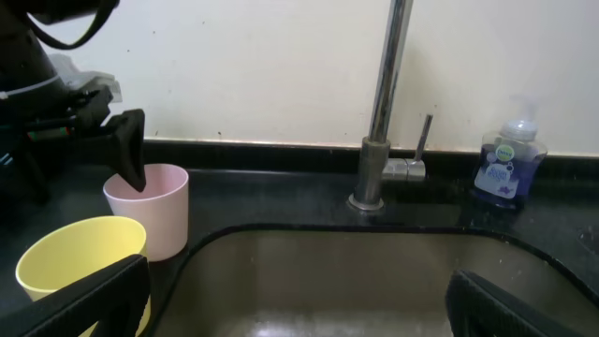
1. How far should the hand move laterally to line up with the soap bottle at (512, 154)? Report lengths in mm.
225mm right
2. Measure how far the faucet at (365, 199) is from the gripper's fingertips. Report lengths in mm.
roughly 264mm
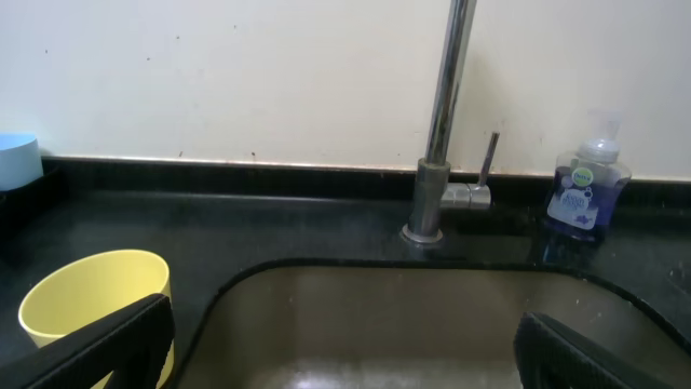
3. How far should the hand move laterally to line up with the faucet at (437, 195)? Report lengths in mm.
72mm right
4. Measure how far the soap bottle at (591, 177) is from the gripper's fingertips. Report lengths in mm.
roughly 346mm
